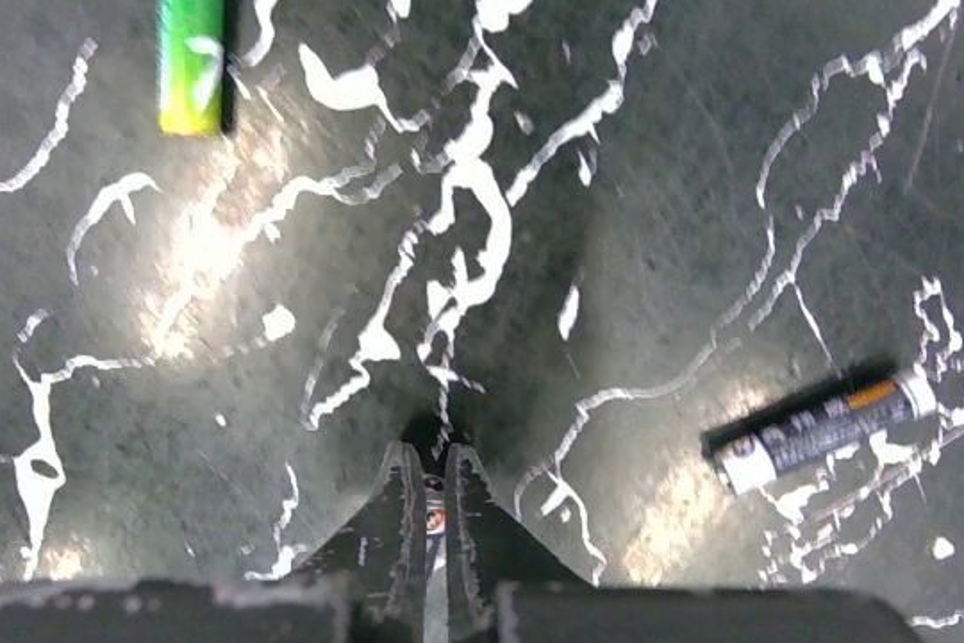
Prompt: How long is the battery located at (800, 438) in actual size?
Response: 4.3cm.

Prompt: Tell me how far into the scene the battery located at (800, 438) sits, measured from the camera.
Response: 14.0cm.

